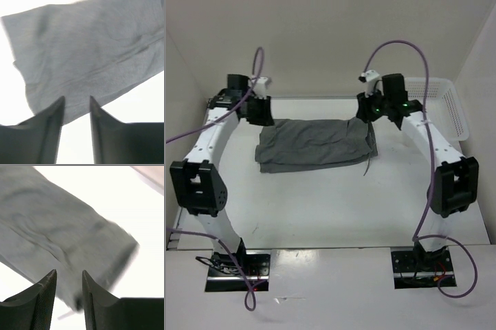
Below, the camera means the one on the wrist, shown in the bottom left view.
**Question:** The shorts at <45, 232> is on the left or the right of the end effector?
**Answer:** left

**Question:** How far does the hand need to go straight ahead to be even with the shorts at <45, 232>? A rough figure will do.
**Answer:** about 20 centimetres

